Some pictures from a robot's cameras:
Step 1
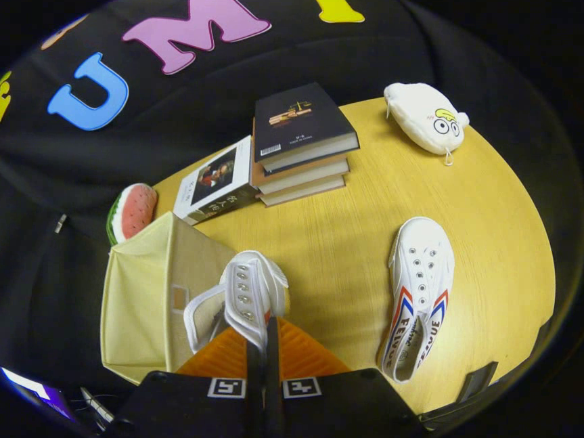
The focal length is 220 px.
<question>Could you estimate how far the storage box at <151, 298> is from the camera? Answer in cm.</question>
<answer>35.4 cm</answer>
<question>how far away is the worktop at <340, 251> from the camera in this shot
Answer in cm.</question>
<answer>34.6 cm</answer>
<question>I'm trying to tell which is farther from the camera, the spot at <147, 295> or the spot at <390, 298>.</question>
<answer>The spot at <147, 295></answer>
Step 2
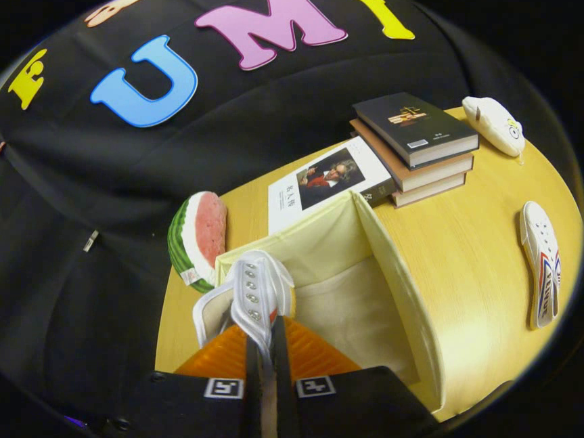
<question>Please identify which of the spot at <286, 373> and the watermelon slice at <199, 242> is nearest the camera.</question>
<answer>The spot at <286, 373></answer>
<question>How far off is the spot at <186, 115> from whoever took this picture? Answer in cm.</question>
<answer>55.6 cm</answer>
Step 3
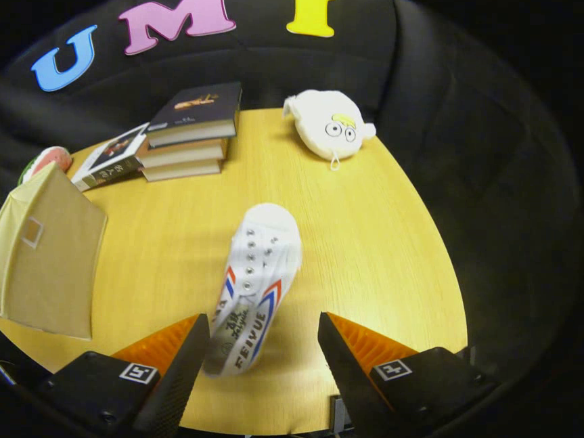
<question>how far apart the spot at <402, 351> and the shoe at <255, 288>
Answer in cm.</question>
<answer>17.4 cm</answer>
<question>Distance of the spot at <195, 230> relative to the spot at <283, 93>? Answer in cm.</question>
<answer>63.7 cm</answer>
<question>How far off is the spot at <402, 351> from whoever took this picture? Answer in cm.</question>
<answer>8.2 cm</answer>
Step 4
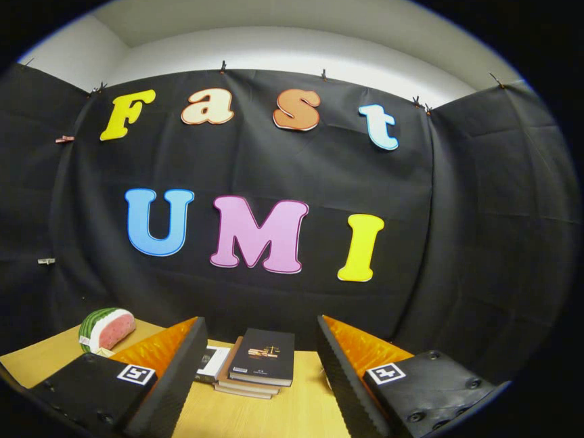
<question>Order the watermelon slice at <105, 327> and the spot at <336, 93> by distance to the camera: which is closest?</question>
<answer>The watermelon slice at <105, 327></answer>
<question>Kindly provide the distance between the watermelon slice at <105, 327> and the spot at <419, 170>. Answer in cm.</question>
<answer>146.7 cm</answer>
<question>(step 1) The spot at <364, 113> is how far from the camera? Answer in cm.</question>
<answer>51.1 cm</answer>
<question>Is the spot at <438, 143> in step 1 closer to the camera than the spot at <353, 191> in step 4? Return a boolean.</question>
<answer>True</answer>
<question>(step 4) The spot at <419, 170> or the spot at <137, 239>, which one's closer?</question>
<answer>The spot at <137, 239></answer>
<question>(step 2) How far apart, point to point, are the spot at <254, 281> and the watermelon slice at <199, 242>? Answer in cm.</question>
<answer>34.2 cm</answer>
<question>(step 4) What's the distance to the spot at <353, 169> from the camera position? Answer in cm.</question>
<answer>88.8 cm</answer>
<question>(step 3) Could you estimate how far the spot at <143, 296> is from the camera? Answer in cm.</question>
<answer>24.8 cm</answer>
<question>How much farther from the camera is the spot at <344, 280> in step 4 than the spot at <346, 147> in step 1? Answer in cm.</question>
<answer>54.4 cm</answer>
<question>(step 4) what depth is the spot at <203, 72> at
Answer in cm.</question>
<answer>81.7 cm</answer>
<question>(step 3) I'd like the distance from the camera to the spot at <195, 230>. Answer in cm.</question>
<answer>31.9 cm</answer>
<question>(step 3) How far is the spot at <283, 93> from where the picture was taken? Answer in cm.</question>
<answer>65.7 cm</answer>
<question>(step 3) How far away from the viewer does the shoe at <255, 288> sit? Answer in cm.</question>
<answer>22.5 cm</answer>
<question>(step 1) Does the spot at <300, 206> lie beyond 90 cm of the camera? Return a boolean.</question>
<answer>False</answer>
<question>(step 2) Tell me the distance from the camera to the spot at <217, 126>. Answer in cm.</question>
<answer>61.1 cm</answer>
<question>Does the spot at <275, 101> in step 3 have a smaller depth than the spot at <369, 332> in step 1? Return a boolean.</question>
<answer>False</answer>
